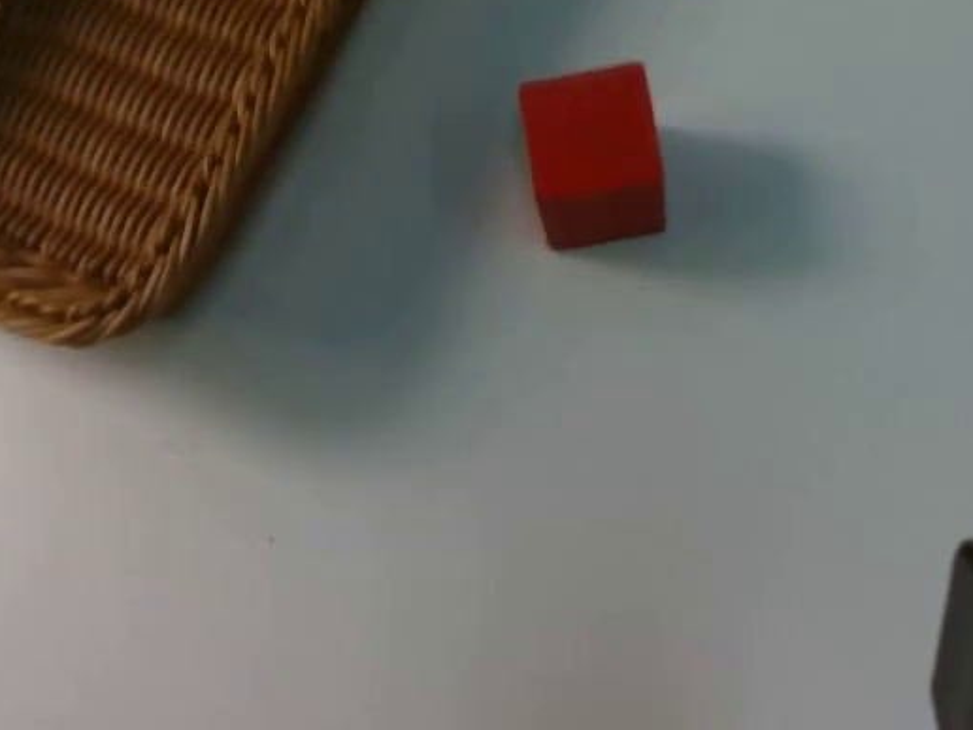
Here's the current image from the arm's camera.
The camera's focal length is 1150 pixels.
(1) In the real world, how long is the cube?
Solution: 6.9 centimetres
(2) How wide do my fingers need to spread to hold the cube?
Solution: 4.8 centimetres
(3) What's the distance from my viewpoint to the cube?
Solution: 42.0 centimetres
